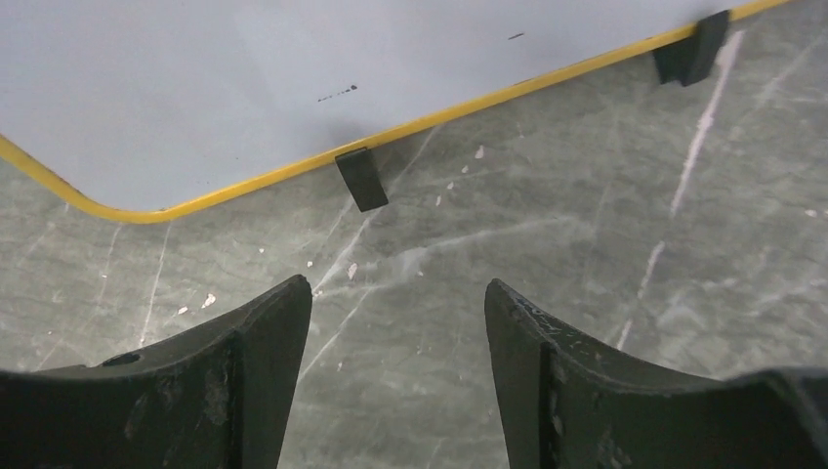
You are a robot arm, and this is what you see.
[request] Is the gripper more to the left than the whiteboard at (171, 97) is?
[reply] no
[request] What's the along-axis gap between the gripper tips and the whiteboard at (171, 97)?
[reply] ~38 millimetres
